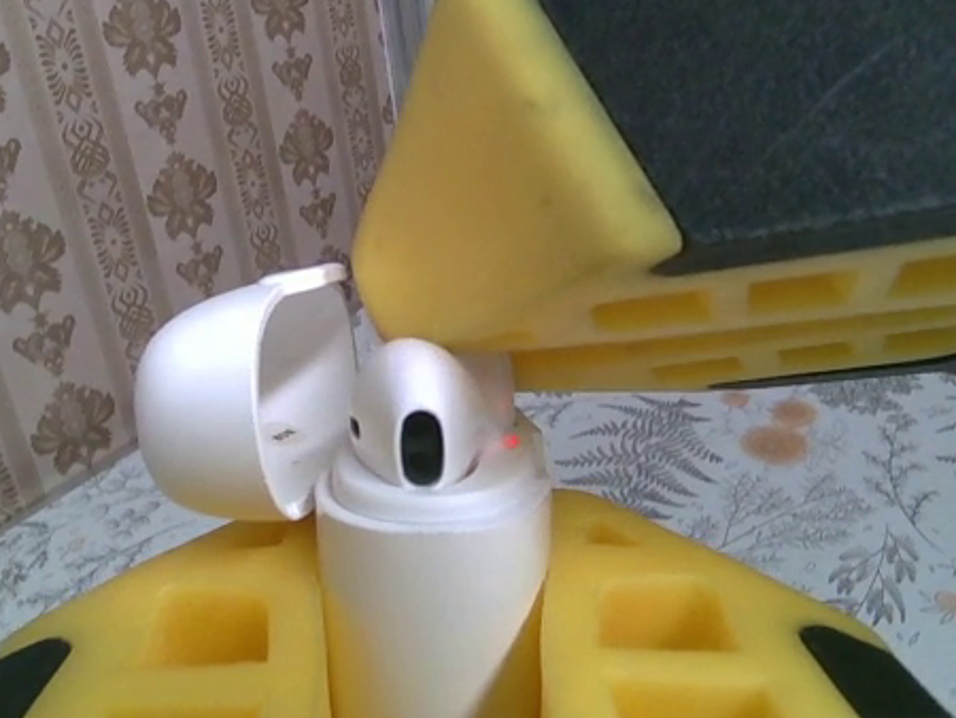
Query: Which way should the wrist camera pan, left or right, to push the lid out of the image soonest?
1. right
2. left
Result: 1. right
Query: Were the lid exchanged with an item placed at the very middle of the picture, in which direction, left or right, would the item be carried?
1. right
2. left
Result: 2. left
